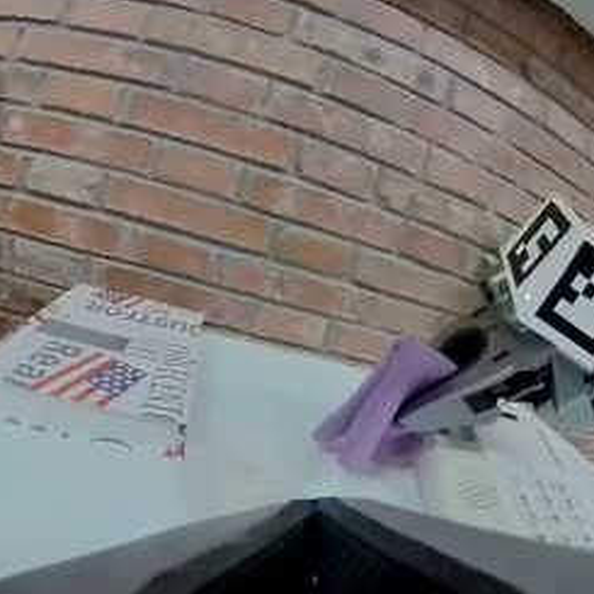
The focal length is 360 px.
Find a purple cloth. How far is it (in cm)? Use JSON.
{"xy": [364, 440], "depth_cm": 26.6}
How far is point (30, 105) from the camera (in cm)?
38.6
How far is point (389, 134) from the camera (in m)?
0.485
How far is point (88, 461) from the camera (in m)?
0.224
